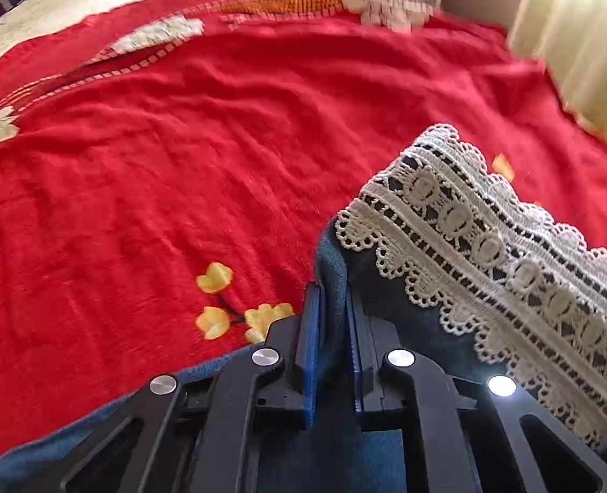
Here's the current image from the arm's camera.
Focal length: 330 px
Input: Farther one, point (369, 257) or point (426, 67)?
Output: point (426, 67)
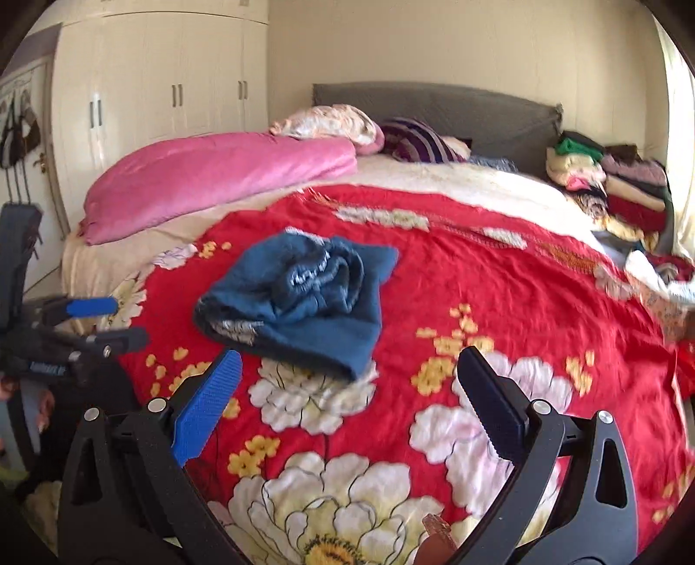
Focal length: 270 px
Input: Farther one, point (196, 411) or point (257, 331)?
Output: point (257, 331)
